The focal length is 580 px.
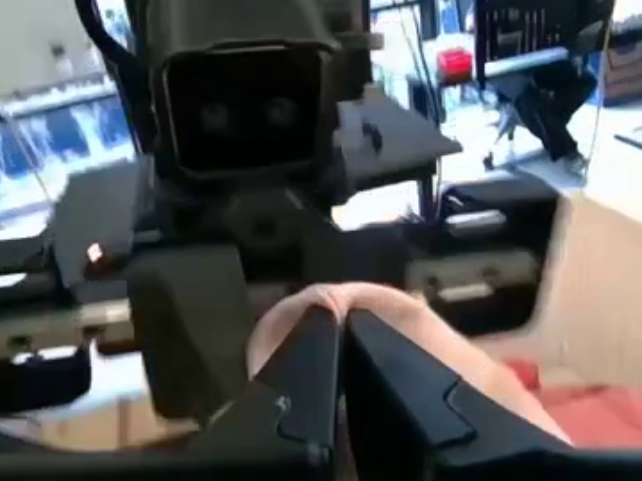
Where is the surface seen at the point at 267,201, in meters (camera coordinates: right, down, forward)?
(-0.017, -0.012, 0.179)

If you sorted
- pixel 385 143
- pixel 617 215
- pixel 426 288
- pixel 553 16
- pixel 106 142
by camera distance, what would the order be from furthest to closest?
pixel 106 142, pixel 553 16, pixel 385 143, pixel 617 215, pixel 426 288

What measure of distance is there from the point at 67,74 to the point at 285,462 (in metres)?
3.207

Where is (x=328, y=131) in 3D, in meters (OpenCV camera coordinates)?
(0.002, -0.034, 0.179)

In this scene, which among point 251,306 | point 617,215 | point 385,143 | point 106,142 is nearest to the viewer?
point 251,306

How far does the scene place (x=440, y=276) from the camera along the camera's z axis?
0.623ft

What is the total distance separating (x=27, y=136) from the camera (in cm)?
298.6

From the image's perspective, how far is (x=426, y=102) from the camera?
7.906 feet

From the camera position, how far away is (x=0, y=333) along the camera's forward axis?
0.551ft

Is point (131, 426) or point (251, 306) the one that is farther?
point (131, 426)

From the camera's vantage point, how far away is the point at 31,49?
108.34 inches

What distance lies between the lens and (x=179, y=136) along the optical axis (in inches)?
6.66

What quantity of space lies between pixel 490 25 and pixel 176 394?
2198 mm

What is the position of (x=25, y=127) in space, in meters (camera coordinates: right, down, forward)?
(-1.550, -0.592, 2.963)

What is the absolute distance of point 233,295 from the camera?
0.499 feet

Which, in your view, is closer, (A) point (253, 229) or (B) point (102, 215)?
(A) point (253, 229)

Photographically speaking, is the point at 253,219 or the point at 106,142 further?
the point at 106,142

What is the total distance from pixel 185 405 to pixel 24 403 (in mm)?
54

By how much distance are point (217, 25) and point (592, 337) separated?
0.580 m

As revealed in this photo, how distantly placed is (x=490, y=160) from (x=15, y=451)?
2.765 meters

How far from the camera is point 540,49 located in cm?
220.9

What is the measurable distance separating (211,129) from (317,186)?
0.125 feet

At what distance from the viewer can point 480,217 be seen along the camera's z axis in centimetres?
19.3
